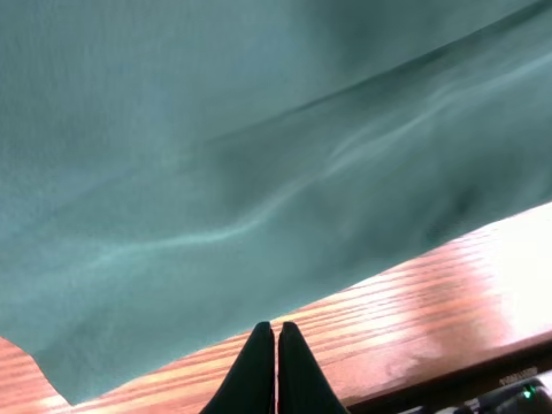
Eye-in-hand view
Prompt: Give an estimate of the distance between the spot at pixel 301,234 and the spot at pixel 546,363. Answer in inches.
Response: approx. 13.4 in

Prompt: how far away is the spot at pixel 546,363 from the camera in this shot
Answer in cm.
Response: approx. 36.2 cm

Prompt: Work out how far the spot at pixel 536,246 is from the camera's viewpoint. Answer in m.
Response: approx. 0.257 m

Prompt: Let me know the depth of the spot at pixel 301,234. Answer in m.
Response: approx. 0.186 m

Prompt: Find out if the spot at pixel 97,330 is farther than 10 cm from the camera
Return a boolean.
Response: true

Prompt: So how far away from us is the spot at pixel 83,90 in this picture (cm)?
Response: approx. 11.9 cm

